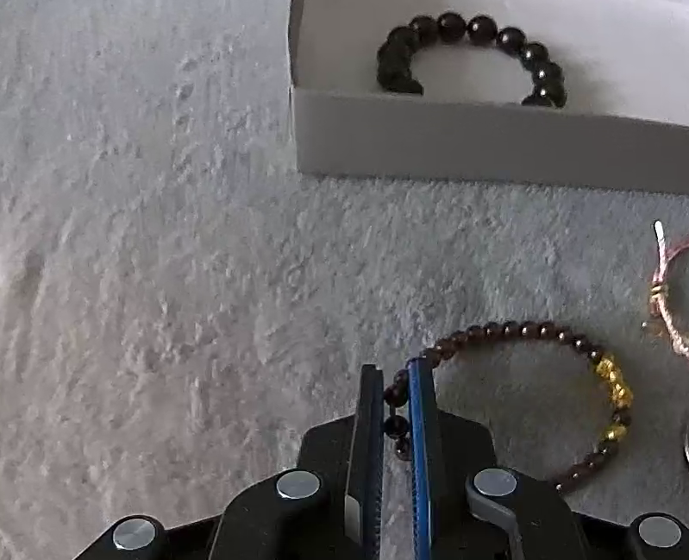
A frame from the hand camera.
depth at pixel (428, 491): 8 centimetres.
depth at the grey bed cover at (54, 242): 16 centimetres.
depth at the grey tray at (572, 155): 16 centimetres.
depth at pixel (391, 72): 19 centimetres.
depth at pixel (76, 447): 12 centimetres.
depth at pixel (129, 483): 12 centimetres.
